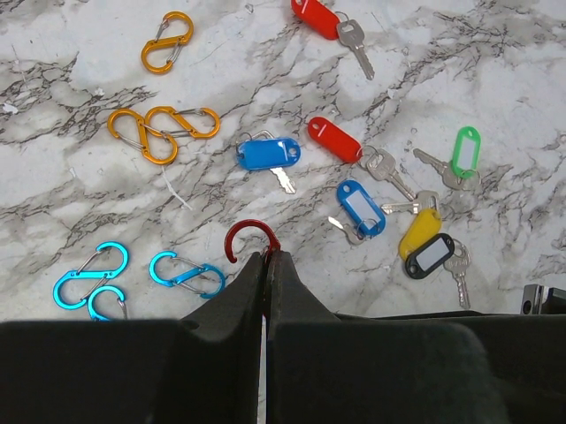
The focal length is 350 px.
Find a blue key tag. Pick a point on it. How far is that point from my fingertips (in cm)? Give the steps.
Where the fingertips would meet: at (269, 259), depth ≈ 14.9 cm
Blue key tag: at (368, 216), depth ≈ 26.7 cm
Ahead = object depth − fingertip depth = 26.7 − 14.9 = 11.8 cm
Right of the fingertips ≈ 7.0 cm
Down from the fingertips ≈ -1.8 cm
Distance = √(ahead² + right² + down²) = √(11.8² + 7.0² + (-1.8)²) = 13.8 cm
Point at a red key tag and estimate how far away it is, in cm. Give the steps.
Location: (325, 132)
Opposite edges: (309, 121), (360, 158)
Span in the image = √((360 − 309)² + (158 − 121)²) = 63 px
True span ≈ 4.9 cm
Distance = focal length × true span / span in the image = 350 × 4.9 / 63 = 27.2 cm
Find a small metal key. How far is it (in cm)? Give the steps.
Location: (350, 33)
Opposite edges: (344, 21), (373, 79)
Span in the image = √((373 − 344)² + (79 − 21)²) = 65 px
True span ≈ 5.4 cm
Distance = focal length × true span / span in the image = 350 × 5.4 / 65 = 29.1 cm
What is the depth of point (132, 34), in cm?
24.9
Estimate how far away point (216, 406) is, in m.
0.05
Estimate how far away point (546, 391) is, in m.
0.08
